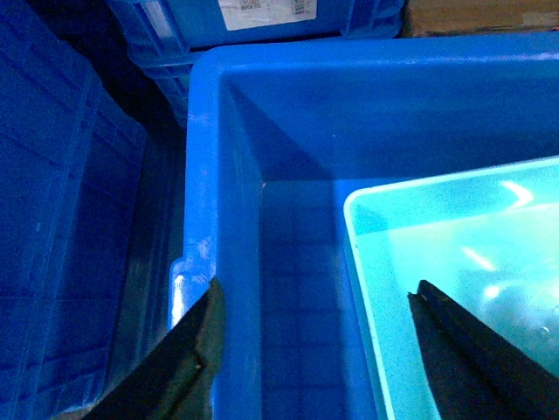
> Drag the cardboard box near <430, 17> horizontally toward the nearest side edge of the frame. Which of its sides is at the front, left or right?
right
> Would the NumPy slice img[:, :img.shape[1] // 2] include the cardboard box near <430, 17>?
no
